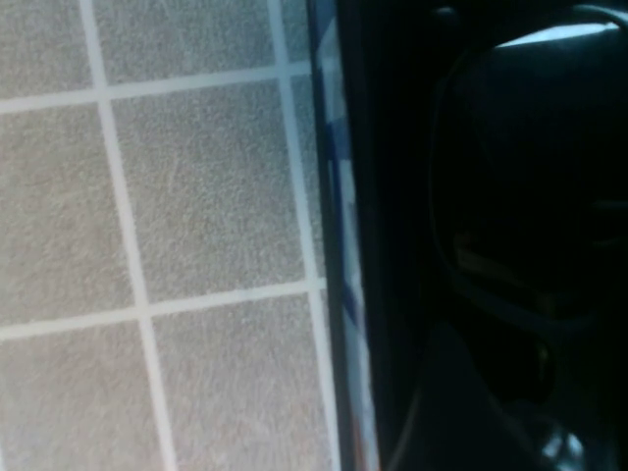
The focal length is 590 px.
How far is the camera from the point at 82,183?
0.137 metres

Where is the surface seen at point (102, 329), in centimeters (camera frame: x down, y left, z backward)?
(1.9, 5.0, -14.2)

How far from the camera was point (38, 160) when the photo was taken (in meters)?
0.136

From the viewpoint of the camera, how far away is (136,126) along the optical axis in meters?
0.136

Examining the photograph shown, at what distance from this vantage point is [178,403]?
14.6cm

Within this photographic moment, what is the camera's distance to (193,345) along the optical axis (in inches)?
5.68

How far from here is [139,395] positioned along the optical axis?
145 millimetres

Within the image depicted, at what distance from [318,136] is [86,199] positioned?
0.055m

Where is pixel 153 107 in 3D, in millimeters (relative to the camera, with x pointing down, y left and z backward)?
(-32, 36, -136)

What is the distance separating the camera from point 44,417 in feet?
0.473

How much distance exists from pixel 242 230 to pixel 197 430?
51 mm

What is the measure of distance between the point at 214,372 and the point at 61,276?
0.042 metres

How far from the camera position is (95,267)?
0.140m
